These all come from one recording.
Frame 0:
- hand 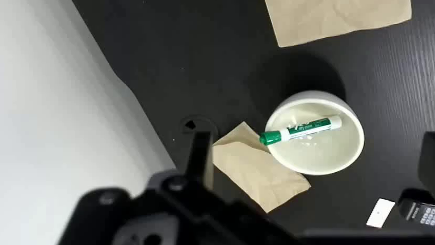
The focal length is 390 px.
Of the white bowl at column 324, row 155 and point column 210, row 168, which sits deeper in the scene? the white bowl at column 324, row 155
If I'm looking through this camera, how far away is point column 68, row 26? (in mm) 658 millimetres
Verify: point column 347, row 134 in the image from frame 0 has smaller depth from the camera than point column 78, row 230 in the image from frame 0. nope
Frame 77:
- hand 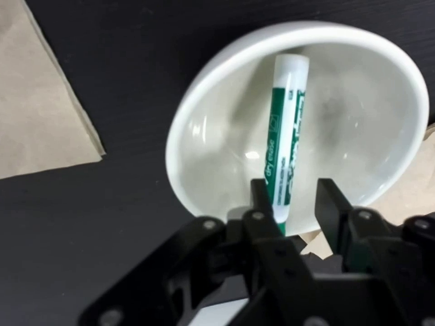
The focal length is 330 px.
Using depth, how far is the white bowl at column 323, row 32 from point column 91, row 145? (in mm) 159 millimetres
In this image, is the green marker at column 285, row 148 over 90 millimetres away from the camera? yep
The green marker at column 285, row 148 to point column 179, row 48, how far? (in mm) 79 millimetres
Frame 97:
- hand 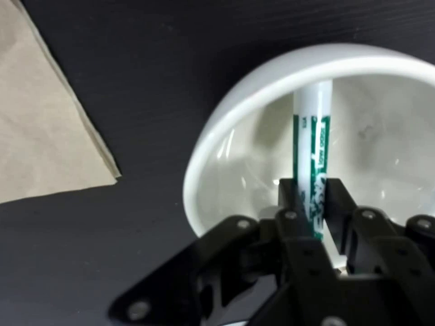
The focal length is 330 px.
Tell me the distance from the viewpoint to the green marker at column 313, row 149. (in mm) 141 millimetres
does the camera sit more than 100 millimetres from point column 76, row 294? yep
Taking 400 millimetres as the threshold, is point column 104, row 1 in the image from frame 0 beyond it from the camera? yep
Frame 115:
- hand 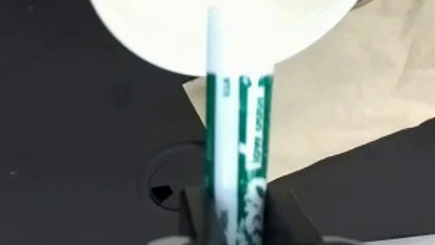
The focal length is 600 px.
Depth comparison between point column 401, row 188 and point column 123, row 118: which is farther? point column 401, row 188
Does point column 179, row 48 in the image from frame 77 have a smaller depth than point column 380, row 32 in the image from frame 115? yep
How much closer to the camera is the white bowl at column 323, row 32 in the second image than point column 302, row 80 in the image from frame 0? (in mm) 416 millimetres
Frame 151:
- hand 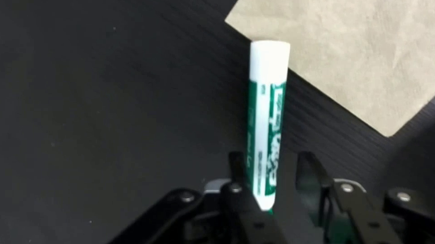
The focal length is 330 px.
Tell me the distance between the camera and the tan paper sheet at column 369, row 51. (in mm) 163 millimetres
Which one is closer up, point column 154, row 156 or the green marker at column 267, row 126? the green marker at column 267, row 126
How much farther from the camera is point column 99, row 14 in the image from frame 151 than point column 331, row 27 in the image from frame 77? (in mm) 58 millimetres
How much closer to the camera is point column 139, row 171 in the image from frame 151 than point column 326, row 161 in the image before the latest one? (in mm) 226 millimetres
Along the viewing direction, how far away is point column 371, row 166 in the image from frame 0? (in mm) 594 millimetres
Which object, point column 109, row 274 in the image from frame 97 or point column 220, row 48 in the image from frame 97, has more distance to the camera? point column 109, row 274 in the image from frame 97
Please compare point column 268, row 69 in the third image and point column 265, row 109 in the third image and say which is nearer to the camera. point column 268, row 69 in the third image
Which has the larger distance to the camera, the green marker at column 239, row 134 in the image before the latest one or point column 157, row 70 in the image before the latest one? point column 157, row 70 in the image before the latest one
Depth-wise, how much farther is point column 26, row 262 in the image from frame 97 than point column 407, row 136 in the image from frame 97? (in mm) 113 millimetres
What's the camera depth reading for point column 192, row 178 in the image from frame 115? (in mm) 408 millimetres
